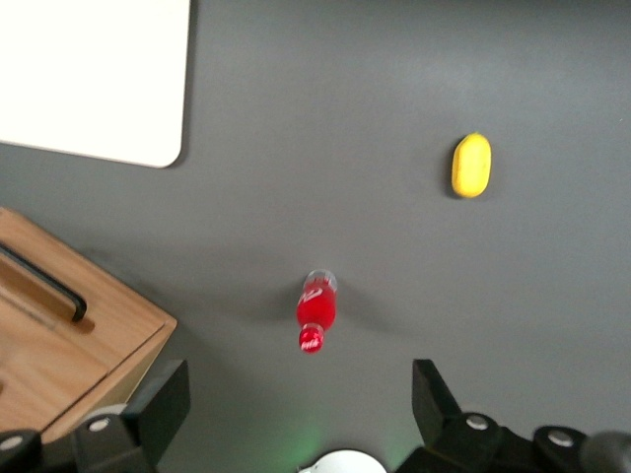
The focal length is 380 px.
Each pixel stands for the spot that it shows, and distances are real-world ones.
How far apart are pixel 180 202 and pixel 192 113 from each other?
13.6 centimetres

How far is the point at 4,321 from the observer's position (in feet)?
1.470

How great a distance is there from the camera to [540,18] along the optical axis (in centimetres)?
50.4

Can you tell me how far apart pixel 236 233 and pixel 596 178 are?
21.36 inches

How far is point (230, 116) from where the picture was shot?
1.835 feet

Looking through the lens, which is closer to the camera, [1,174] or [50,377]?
[50,377]

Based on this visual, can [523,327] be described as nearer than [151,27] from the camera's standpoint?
No

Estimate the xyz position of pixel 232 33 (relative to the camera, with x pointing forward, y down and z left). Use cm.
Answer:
(53.2, -28.8, 12.4)

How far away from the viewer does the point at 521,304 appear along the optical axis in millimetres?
597

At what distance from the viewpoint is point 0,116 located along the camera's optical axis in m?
0.577

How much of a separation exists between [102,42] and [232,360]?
0.531m

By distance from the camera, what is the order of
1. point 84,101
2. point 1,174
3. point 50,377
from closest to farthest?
point 50,377 < point 84,101 < point 1,174

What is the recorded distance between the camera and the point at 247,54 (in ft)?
1.763

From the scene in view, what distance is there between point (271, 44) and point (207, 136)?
161mm

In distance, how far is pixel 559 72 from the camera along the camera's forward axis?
1.697 ft

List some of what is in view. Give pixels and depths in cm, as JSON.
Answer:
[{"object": "coke bottle", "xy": [315, 311], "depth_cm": 47.7}, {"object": "cream-white tray", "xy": [94, 73], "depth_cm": 55.4}, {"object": "wooden drawer cabinet", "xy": [59, 335], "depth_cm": 47.3}]

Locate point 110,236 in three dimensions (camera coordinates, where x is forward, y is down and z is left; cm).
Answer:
(61.5, 0.0, 34.1)

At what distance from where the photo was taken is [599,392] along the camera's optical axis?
0.624 metres
